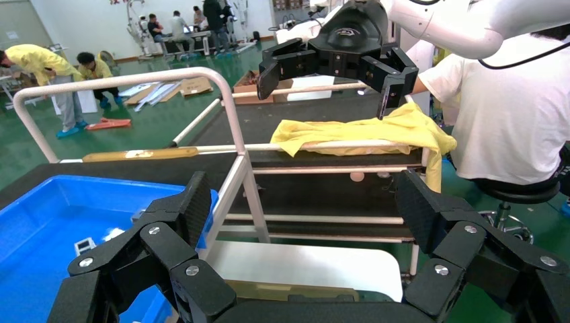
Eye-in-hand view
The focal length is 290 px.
<question>Judging from the image, how far is the spot at (54, 177) from the yellow cloth at pixel (363, 134), in inches? A rough figure will do. Write numbers in words.</question>
<answer>Thirty-seven inches.</answer>
<question>Judging from the image, how far is the spot at (358, 231) from the spot at (553, 120), in inches? A rough figure will do. Write numbers in words.</question>
<answer>Thirty inches.</answer>
<question>Judging from the image, how far is the spot at (424, 157) from the spot at (493, 119), in inches? A rough figure will do. Write numbers in words.</question>
<answer>Ten inches.</answer>
<question>Judging from the image, how far is the spot at (273, 275) from the spot at (265, 110), in inches? A rough figure will do. Write numbers in words.</question>
<answer>Forty-three inches.</answer>
